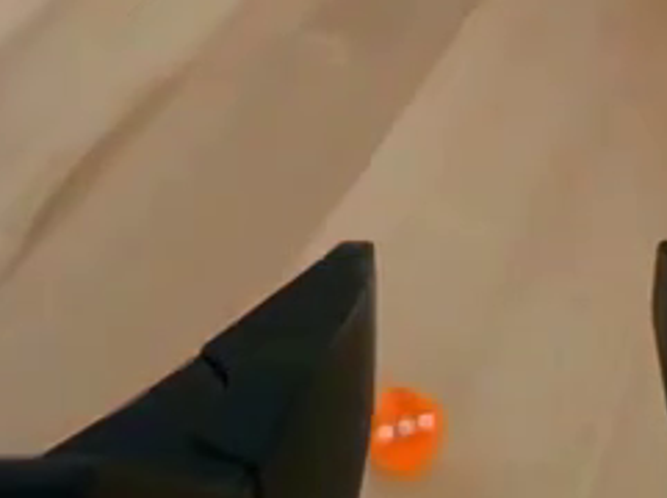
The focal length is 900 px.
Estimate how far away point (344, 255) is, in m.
0.102
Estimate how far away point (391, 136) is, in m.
0.212
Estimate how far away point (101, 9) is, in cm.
20.8
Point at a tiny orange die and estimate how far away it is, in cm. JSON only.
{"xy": [402, 432], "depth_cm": 18.2}
